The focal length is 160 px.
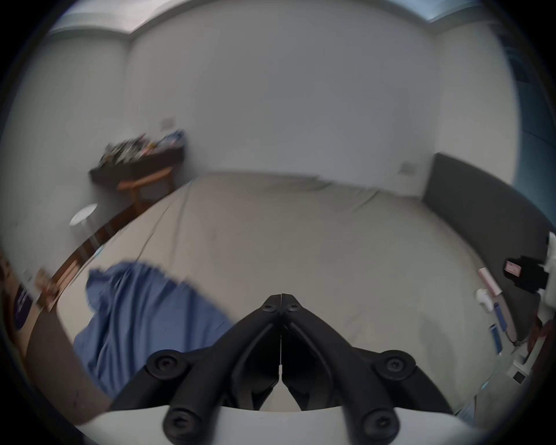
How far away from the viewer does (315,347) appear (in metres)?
0.06

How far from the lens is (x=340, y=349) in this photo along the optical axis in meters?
0.05

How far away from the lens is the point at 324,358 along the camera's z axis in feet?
0.16

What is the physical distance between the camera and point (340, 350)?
5.0cm

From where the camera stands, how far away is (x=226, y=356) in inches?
1.83

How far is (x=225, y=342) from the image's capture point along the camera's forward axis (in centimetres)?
5.6

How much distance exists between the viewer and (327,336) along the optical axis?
61 mm
